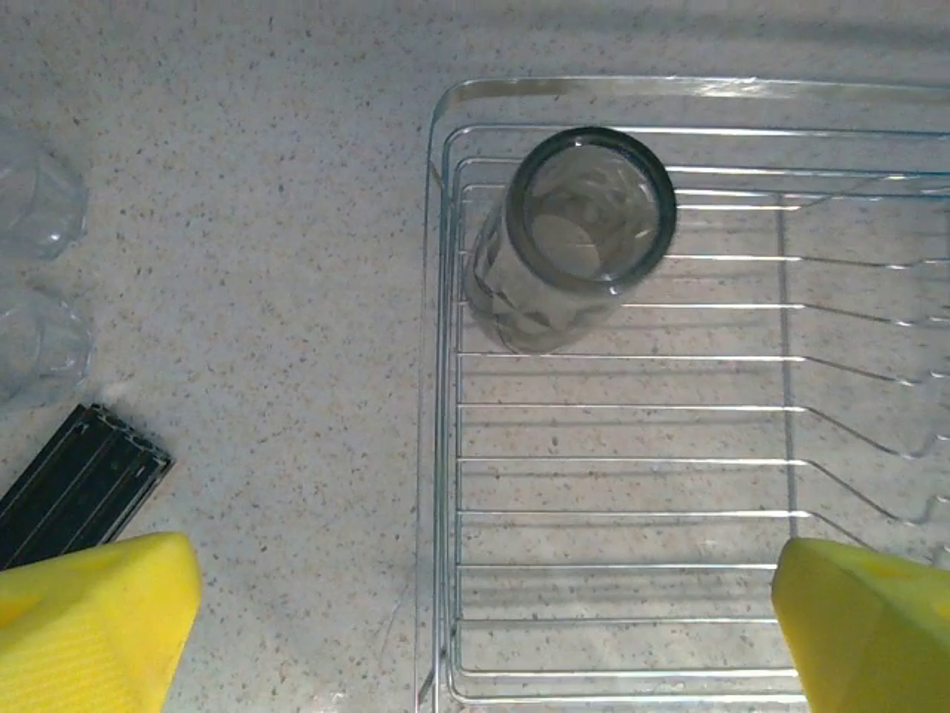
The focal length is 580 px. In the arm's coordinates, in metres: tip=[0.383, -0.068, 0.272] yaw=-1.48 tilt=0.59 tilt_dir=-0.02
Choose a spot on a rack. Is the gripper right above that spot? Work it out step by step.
Rack: at (618, 483)
Going straight down, the gripper lands at: (453, 462)
Error right in the picture: about 0.101 m
Error up in the picture: about -0.013 m
Picture right, in the arm's axes = (cos(yaw), sin(yaw)) = (cos(-1.48), sin(-1.48)) = (0.091, -0.996)
Picture up, in the arm's axes = (-sin(yaw), cos(yaw)) = (0.996, 0.091)
Move = error right * picture right + error up * picture up = 0.101 * (0.091, -0.996) + (-0.013) * (0.996, 0.091) = (-0.004, -0.102) m
New position = tip + move = (0.383, -0.068) + (-0.004, -0.102) = (0.379, -0.170) m
Distance to move = sqrt((-0.004)^2 + (-0.102)^2) = 0.102 m
Lined up (within 0.02 m)? 0.102 >= 0.02, so no
